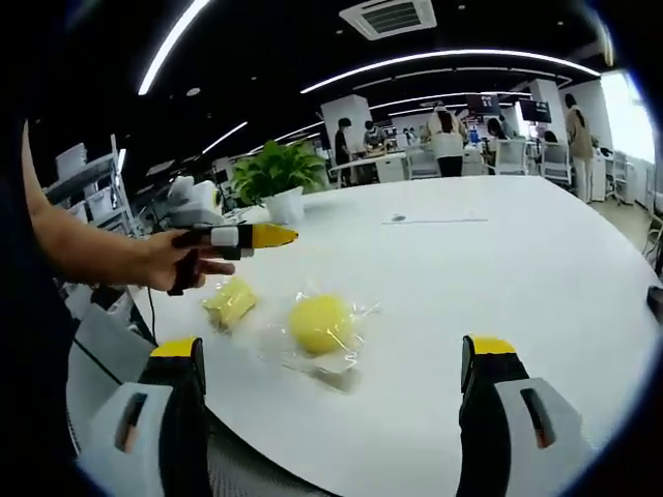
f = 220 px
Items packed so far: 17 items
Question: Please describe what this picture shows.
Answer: The picture shows a wide-angle view of an office in which a gripper faces a white table bearing yellow items and a potted plant, while an arm extends from the left and people are present in the background.

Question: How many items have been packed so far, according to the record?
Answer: According to the record, 17 items have been packed so far.

Question: What's the straight distance from the potted plant seen at (278, 174) over to the point at (368, 345)?
Answer: Roughly 64.1 centimetres in a straight line.

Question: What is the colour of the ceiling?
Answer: Black

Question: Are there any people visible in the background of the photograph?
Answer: Yes, several people are visible in the background.

Question: Where along the depth axis is the potted plant seen at (278, 174), counting from the camera?
Answer: Approximately 71.4 centimetres.

